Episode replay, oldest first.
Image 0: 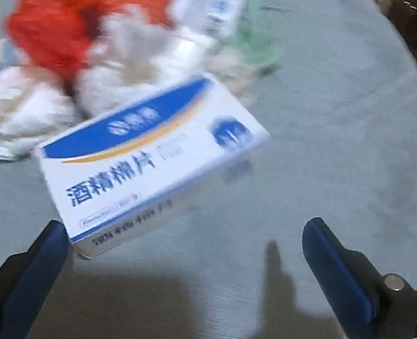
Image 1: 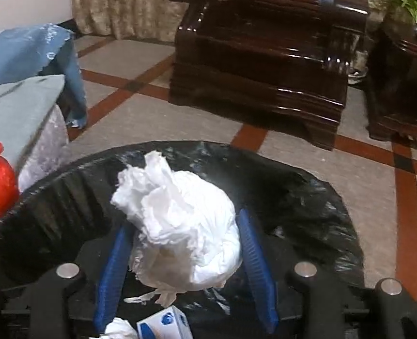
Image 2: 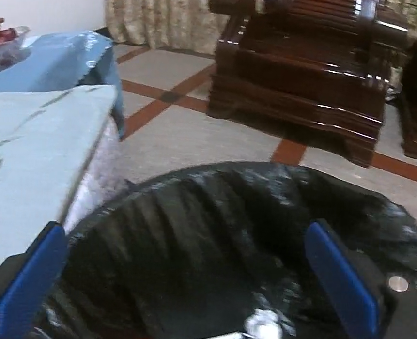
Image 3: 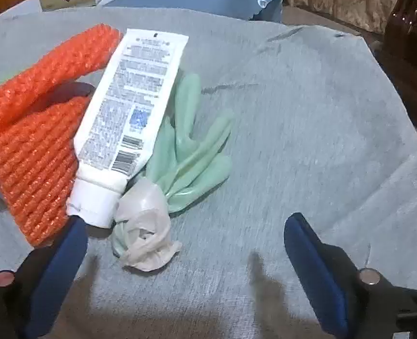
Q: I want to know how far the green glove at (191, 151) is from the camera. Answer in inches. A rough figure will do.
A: 7
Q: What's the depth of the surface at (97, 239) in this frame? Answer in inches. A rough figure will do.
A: 6
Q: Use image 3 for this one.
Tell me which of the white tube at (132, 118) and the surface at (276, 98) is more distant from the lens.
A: surface at (276, 98)
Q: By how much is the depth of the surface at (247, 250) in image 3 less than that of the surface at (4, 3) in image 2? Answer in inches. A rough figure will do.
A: 51
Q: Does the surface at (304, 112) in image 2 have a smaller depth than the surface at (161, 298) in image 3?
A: no
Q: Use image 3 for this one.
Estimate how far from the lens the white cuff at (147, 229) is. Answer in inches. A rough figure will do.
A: 5
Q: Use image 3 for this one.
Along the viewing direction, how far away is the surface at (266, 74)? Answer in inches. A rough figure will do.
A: 11
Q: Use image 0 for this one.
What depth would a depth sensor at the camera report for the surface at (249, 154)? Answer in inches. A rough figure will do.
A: 6
